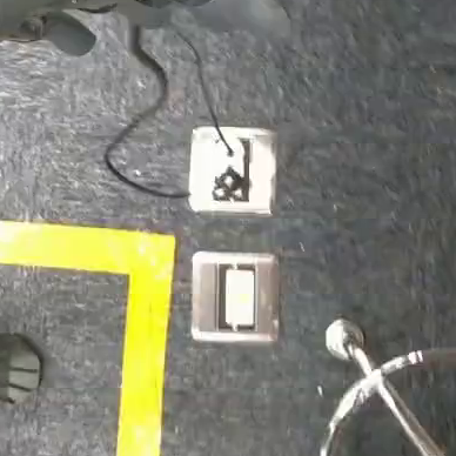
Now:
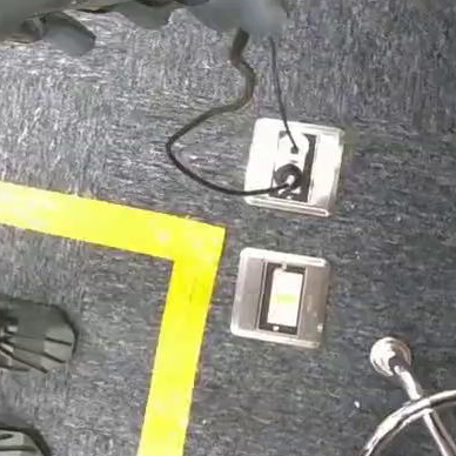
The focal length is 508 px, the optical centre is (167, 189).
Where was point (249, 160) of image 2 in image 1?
[190, 168]
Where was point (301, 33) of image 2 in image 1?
[225, 46]
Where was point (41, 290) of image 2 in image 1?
[2, 321]
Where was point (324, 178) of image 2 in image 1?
[262, 177]
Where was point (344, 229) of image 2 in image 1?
[287, 223]
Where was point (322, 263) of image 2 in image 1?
[271, 258]
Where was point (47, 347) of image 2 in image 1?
[13, 377]
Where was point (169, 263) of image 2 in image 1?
[125, 277]
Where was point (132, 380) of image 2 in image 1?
[101, 398]
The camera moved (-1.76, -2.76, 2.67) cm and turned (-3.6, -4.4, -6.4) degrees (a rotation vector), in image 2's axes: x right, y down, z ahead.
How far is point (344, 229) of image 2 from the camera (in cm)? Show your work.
In image 1: (287, 223)
Lens distortion: small
Without the rotation = (287, 223) rotated by (3.6, 4.4, 6.4) degrees = (326, 207)
Parallax in y = 207 - 229 = -22 px
Pixels from centre = 207 - 189 = 18 px
Depth = (focal length · move down - pixels from centre · move ahead) / parallax = (508 · (-2.76) - 18 · 2.67) / (-22) = (-1402.08 - 48.06) / (-22) = -1450.14 / (-22) = 65.9 cm
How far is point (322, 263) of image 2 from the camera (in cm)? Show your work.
In image 1: (271, 258)
Lens distortion: small
Without the rotation = (271, 258) rotated by (3.6, 4.4, 6.4) degrees = (305, 240)
Parallax in y = 240 - 263 = -23 px
Pixels from centre = 240 - 189 = 51 px
Depth = (focal length · move down - pixels from centre · move ahead) / parallax = (508 · (-2.76) - 51 · 2.67) / (-23) = (-1402.08 - 136.17) / (-23) = -1538.25 / (-23) = 66.9 cm
